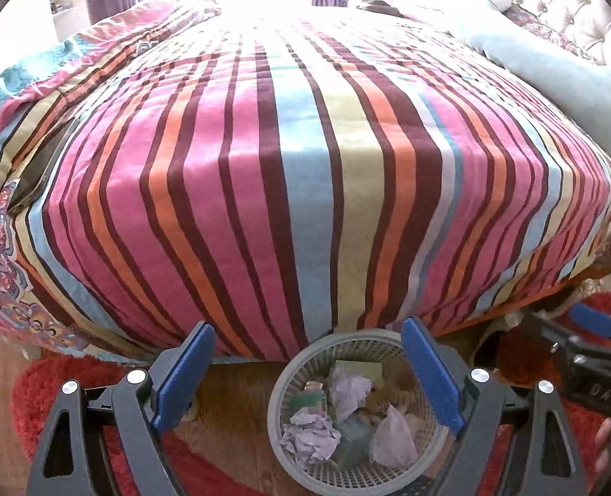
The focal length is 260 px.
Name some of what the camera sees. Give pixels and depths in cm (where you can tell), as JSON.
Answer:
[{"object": "striped cover", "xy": [307, 170], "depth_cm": 15.9}, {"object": "grey-blue cushion", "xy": [564, 64]}, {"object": "grey mesh waste basket", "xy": [350, 478]}]

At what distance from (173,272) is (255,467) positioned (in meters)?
0.444

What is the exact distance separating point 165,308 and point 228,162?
174mm

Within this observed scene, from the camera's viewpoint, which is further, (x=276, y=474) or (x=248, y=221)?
(x=276, y=474)

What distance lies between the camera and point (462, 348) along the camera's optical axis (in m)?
0.463

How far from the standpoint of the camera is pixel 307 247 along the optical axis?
200 mm

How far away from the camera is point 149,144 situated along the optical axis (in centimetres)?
16.4

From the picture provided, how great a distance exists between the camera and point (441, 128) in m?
0.169

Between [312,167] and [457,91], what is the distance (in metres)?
0.207

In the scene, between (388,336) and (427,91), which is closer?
(427,91)

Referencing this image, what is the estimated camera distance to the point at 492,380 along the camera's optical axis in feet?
0.193

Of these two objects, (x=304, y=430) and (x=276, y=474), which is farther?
(x=276, y=474)

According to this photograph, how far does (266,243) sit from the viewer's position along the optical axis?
0.191 metres

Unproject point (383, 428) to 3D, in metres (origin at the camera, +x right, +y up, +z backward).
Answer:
(0.104, -0.241, -0.280)

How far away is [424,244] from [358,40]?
35.1 cm

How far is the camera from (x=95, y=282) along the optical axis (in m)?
0.196

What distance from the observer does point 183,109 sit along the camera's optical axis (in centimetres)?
18.3

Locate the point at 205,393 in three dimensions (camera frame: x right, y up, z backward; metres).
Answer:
(-0.211, -0.302, -0.460)
